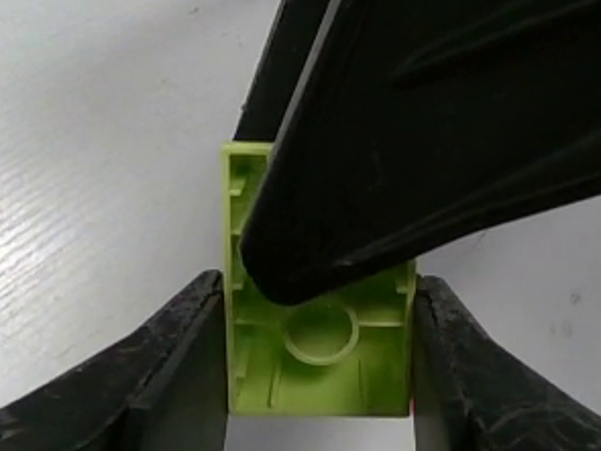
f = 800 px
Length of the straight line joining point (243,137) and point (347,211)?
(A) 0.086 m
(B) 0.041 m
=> B
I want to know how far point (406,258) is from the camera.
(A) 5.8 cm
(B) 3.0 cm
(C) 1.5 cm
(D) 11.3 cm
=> D
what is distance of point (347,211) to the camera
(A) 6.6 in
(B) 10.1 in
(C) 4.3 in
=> C
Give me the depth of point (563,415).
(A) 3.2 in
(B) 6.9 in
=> A
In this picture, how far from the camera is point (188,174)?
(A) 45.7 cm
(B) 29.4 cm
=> B
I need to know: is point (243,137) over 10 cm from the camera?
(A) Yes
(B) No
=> A
